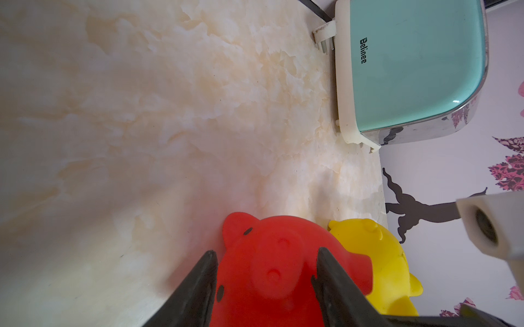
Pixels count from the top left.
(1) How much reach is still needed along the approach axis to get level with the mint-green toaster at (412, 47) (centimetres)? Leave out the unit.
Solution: 25.8
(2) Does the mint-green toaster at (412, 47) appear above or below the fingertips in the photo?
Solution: above
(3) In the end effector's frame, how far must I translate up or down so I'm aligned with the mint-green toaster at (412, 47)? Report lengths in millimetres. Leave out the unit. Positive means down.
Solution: -102
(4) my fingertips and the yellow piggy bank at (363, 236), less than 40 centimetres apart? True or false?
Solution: true
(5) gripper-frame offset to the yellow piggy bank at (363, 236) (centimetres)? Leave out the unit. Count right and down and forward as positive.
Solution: [12.5, 10.3, 10.3]
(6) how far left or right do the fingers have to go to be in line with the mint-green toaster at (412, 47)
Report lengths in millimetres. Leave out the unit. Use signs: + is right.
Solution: 225
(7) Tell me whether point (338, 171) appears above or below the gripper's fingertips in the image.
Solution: above
